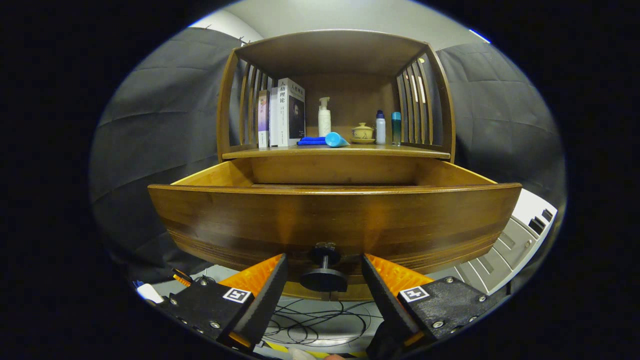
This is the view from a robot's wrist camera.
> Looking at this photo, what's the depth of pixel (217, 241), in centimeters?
That's 15.3 centimeters.
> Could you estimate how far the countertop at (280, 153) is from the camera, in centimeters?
Looks like 32.2 centimeters.
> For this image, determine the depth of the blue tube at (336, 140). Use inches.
The camera is 12.4 inches from the blue tube at (336, 140).
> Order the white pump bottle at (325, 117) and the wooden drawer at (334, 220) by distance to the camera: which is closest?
That's the wooden drawer.
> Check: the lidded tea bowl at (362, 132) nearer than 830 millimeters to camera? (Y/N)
Y
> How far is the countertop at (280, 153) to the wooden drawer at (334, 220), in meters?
The distance is about 0.244 meters.
